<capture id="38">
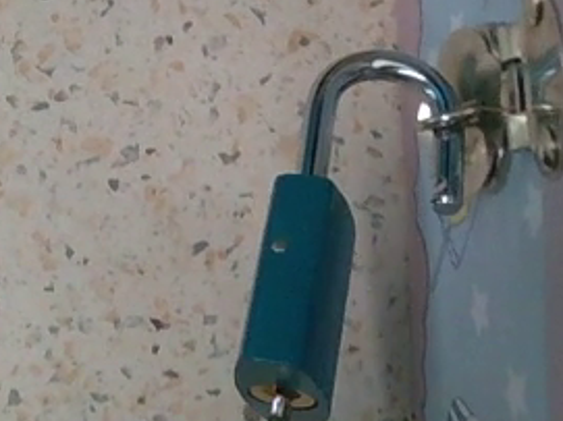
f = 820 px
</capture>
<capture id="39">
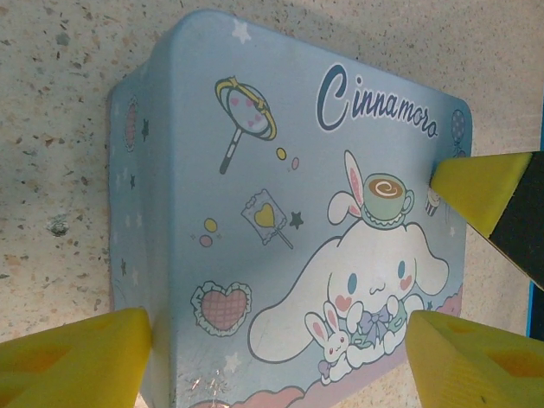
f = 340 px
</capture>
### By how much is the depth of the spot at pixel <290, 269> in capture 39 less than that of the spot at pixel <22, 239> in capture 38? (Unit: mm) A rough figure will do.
36mm

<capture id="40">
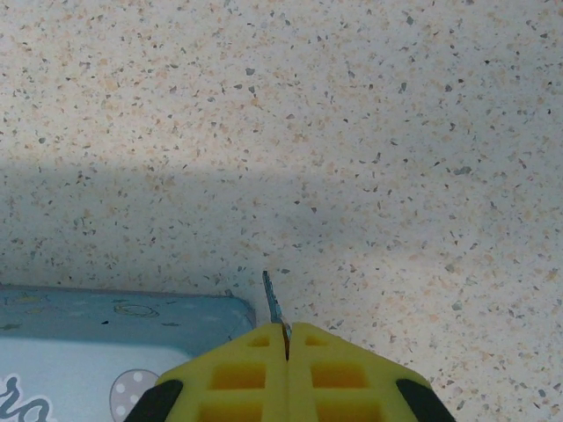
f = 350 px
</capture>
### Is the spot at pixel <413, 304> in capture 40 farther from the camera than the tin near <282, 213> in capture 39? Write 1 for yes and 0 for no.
1

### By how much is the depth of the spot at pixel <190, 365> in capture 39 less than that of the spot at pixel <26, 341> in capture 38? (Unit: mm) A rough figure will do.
55mm

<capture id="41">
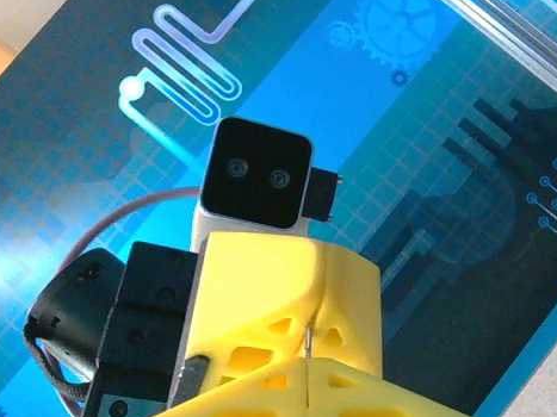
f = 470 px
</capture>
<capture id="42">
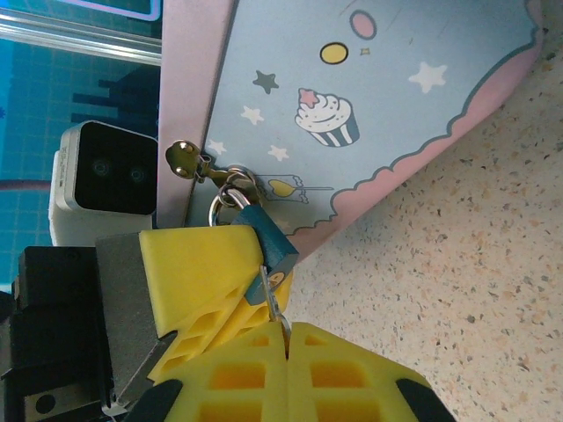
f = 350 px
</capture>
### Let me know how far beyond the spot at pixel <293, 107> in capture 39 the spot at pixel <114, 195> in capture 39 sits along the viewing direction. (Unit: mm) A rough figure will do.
approximately 29mm

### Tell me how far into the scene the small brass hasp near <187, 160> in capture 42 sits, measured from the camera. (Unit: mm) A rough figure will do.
approximately 119mm

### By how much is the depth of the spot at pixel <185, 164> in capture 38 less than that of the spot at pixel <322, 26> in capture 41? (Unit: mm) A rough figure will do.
636mm

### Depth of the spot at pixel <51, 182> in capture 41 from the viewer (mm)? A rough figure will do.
approximately 778mm

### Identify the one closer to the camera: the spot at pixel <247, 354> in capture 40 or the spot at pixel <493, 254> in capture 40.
the spot at pixel <247, 354> in capture 40

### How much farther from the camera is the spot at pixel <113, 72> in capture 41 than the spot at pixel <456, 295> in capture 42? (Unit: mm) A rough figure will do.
638mm

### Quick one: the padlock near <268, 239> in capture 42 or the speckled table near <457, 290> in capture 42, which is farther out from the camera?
the speckled table

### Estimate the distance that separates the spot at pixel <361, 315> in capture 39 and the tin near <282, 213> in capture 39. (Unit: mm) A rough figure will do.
approximately 60mm

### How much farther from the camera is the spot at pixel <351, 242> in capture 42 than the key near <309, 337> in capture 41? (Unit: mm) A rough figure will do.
129mm

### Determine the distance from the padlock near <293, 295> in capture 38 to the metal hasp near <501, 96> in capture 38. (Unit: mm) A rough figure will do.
approximately 33mm

